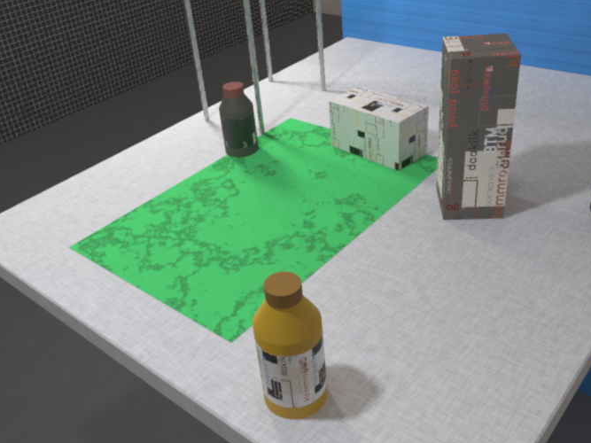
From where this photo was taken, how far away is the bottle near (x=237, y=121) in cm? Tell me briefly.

91.7 cm.

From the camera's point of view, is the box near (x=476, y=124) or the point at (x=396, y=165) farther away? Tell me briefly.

It would be the point at (x=396, y=165).

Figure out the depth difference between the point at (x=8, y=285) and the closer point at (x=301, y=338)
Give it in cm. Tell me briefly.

by 142.8 cm

